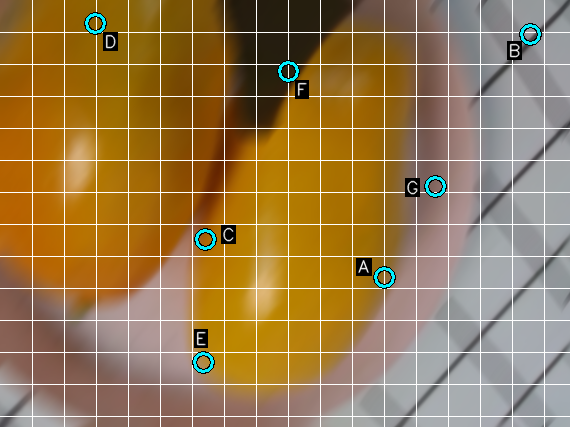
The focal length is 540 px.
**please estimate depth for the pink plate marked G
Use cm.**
21.7

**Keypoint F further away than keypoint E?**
nope

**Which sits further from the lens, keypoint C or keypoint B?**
keypoint B

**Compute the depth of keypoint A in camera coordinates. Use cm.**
16.7

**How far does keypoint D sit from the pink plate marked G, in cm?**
14.4

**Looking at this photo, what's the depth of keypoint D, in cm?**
12.3

